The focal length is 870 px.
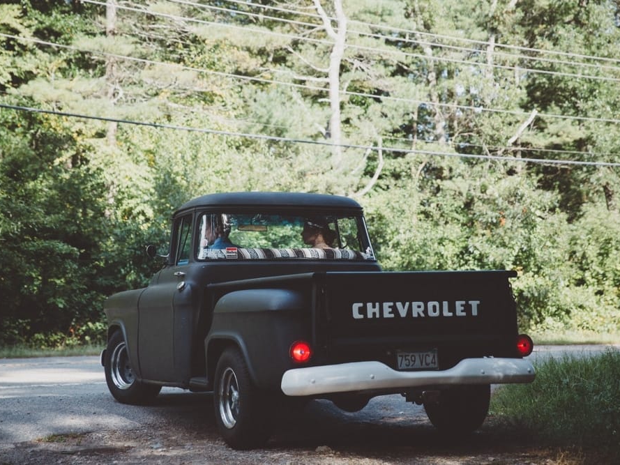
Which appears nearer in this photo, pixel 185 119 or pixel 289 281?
pixel 289 281

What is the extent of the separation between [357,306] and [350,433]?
1745 mm

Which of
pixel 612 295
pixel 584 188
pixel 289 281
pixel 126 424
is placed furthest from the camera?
pixel 584 188

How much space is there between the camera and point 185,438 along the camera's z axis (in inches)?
291

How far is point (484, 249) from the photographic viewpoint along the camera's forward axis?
26.6 m

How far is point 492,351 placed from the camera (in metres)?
6.84

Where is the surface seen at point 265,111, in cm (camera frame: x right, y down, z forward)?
(-167, -455, 3243)

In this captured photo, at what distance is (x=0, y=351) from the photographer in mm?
20271

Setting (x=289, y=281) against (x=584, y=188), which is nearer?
(x=289, y=281)

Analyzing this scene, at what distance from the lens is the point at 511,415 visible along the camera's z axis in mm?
8280

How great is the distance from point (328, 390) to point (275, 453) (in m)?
0.92

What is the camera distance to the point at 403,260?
2712cm

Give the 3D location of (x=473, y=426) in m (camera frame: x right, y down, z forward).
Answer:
(1.39, 1.65, 7.35)

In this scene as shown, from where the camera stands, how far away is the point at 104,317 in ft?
82.4

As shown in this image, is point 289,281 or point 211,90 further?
point 211,90

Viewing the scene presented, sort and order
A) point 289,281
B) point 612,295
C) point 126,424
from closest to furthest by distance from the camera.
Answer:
point 289,281 < point 126,424 < point 612,295

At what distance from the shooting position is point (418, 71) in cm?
3839

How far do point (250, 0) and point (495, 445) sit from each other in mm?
34056

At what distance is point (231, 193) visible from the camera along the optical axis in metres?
8.33

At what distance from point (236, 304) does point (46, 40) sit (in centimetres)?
3227

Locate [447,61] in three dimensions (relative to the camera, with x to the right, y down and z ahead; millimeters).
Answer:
(5833, -7285, 36771)

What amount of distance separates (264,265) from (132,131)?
90.0 feet

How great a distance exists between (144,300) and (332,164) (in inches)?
891
